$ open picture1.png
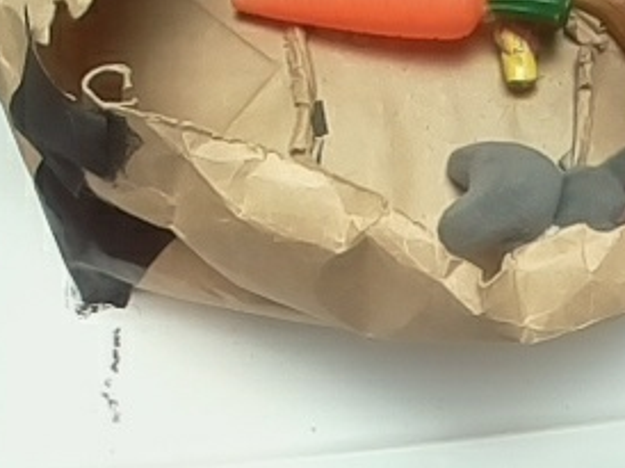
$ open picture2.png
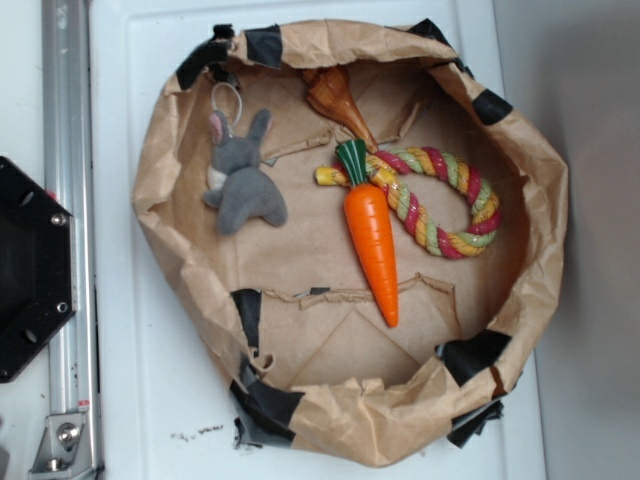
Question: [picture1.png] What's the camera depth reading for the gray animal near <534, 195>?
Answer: Depth: 24.6 cm.

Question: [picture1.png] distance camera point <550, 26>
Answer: I'd say 27.5 cm.

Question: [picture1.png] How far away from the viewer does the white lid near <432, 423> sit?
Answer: Roughly 27.6 cm.

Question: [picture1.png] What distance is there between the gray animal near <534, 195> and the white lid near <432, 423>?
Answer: My estimate is 9.4 cm.

